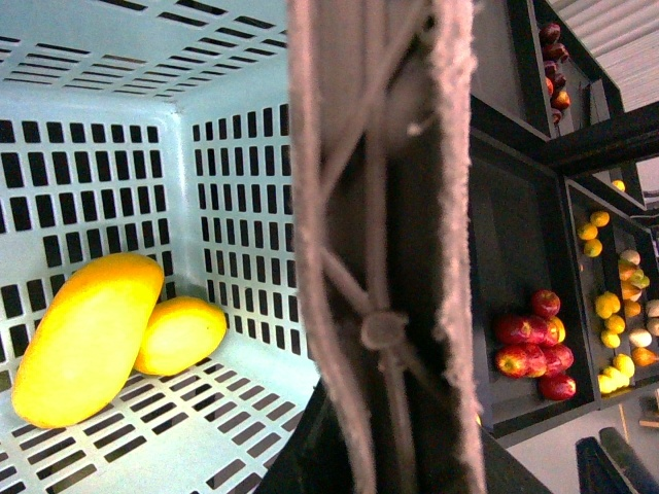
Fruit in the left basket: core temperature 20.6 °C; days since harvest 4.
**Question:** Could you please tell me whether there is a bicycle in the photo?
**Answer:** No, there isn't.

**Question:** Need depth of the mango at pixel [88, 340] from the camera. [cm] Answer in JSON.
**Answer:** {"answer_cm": 23.3}

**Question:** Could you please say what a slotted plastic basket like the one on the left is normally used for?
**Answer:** It is normally used for holding or carrying things.

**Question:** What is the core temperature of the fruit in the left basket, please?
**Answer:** 20.6 °C

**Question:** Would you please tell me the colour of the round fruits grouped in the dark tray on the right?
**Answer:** They are mostly red.

